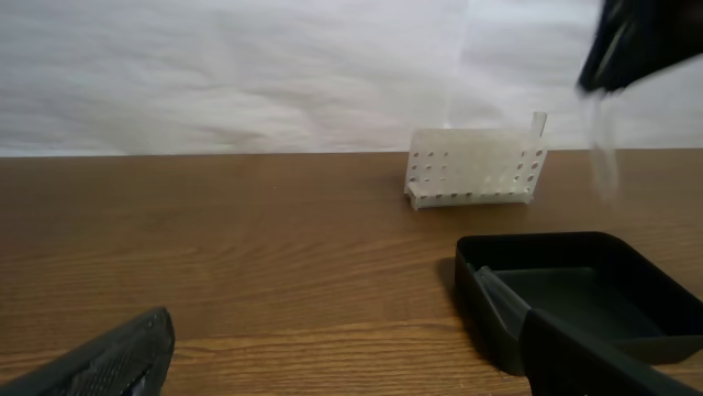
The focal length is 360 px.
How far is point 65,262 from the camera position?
1.195 ft

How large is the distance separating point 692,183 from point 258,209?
0.717 m

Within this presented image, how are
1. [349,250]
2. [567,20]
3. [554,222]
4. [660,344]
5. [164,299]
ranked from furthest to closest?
[567,20], [554,222], [349,250], [164,299], [660,344]

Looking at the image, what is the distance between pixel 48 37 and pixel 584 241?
0.734 m

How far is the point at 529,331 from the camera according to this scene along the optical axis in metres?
0.091

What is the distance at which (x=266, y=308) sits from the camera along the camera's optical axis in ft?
1.063

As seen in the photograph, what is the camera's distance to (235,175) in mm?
548

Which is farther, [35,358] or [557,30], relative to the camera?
[557,30]

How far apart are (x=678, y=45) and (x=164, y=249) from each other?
472 mm

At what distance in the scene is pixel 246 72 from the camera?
0.553 m

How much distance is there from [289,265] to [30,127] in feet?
1.663

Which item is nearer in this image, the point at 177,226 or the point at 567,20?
the point at 177,226

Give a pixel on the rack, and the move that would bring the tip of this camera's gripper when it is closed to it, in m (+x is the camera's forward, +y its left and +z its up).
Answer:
[473,171], offset (0.382, -0.174, 0.074)

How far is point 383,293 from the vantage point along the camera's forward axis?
1.144 ft

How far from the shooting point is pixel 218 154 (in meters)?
0.611

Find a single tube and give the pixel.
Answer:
(539, 124)

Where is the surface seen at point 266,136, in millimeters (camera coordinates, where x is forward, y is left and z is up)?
(613, 135, 107)

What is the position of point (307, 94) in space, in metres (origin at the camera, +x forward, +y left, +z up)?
(0.584, 0.062, 0.173)

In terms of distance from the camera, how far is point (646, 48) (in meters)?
0.246
